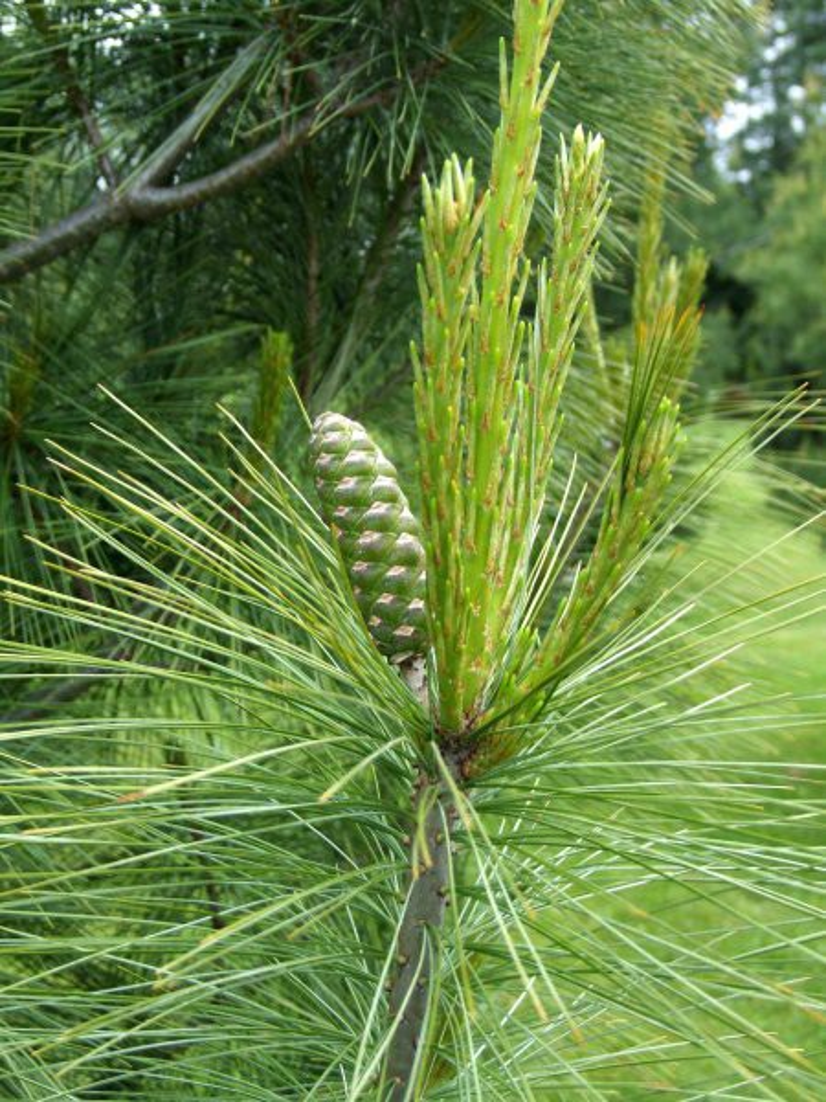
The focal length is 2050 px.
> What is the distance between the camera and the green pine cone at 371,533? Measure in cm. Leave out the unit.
50.0
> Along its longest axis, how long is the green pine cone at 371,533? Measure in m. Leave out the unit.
0.062
